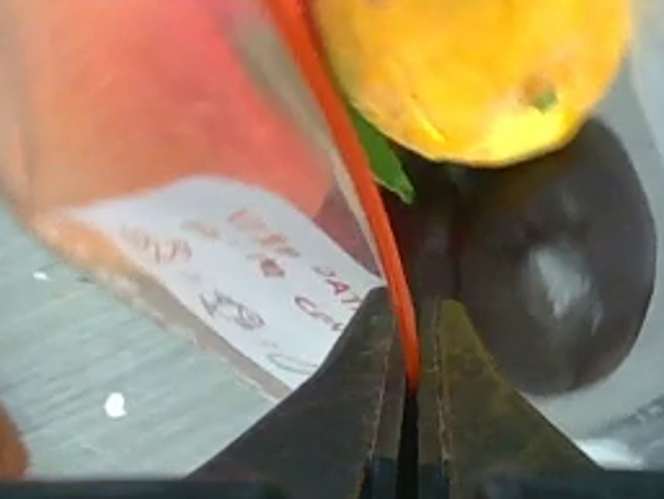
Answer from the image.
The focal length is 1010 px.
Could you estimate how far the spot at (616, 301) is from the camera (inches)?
9.1

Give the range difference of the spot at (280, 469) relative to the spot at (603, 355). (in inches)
-5.8

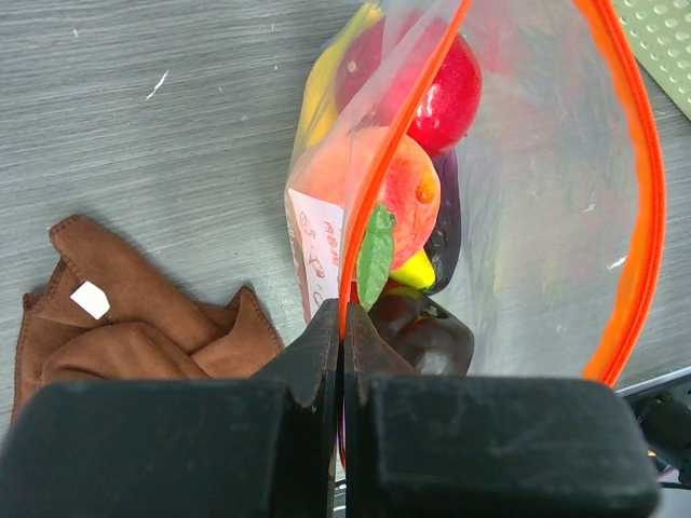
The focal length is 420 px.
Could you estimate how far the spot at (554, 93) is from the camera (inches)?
14.2

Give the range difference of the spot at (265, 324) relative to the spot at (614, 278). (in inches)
-3.8

